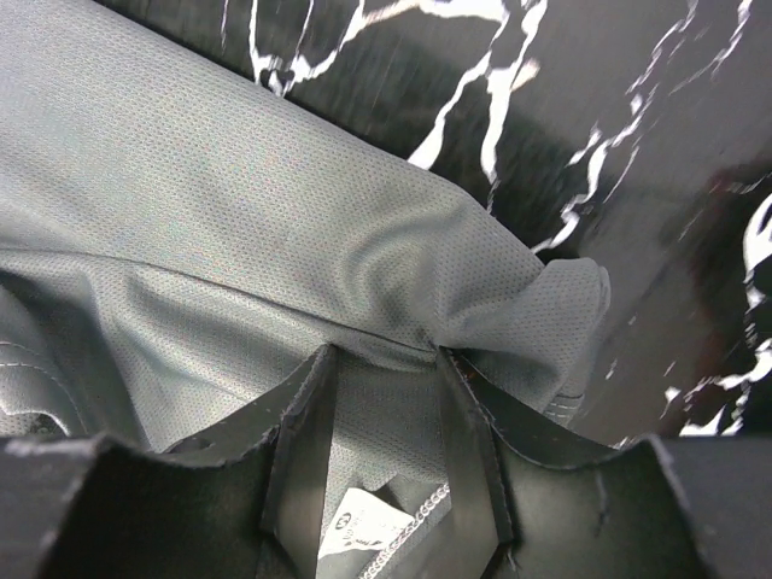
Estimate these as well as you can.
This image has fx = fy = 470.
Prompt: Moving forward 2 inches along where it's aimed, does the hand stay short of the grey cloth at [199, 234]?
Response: No

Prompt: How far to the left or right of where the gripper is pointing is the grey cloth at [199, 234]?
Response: Lining my fingers up with the grey cloth at [199, 234] takes a sideways move of 2.2 inches to the left.

